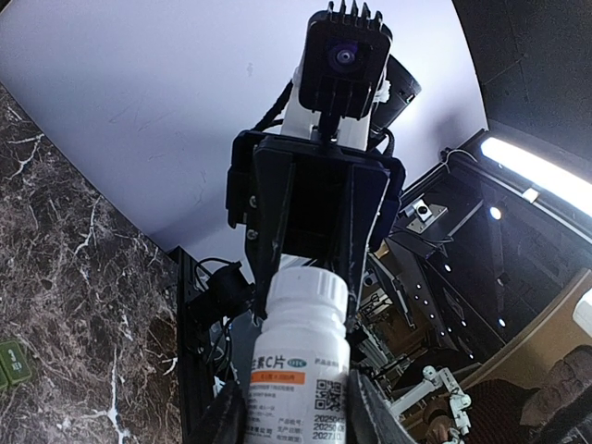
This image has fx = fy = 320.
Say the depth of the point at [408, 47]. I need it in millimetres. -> Approx. 640 mm.
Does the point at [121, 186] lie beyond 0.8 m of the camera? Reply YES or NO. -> NO.
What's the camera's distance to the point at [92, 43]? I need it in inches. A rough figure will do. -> Approx. 19 in.
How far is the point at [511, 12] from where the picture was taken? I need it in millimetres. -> Approx. 1788 mm.
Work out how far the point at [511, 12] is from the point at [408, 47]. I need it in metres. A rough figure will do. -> Approx. 2.39 m.
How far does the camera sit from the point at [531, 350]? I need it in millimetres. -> Approx. 1819 mm.
